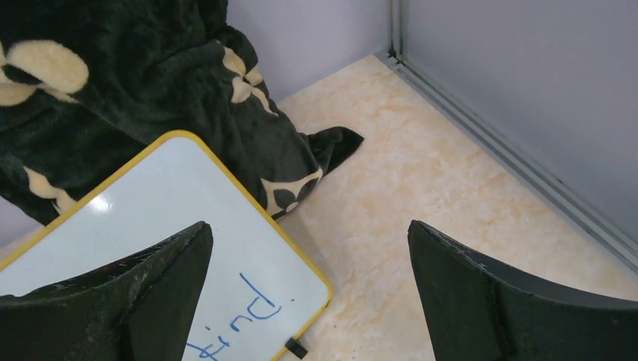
The whiteboard located at <266, 292>: how far in front of the fingers, along the direction the hand points, in centimetres? Reply in plain English.
6.6 cm.
which way to nudge the arm for the whiteboard located at <266, 292>, left or right
Reply in plain English.
Left.
